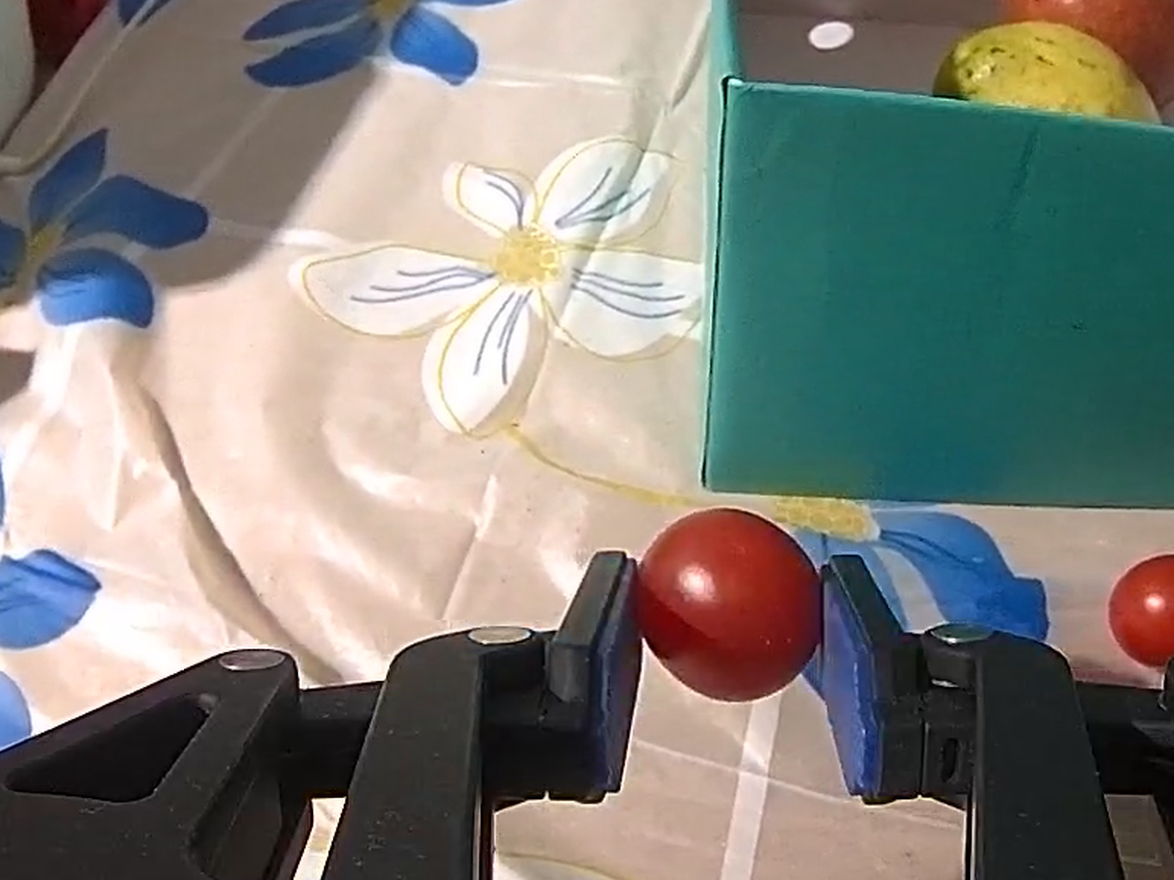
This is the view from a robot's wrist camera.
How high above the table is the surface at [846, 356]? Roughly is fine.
0.05 m
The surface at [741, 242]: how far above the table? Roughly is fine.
0.08 m
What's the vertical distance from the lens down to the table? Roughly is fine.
0.21 m
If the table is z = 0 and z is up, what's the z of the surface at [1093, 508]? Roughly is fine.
0.00 m
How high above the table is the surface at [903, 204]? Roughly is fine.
0.09 m
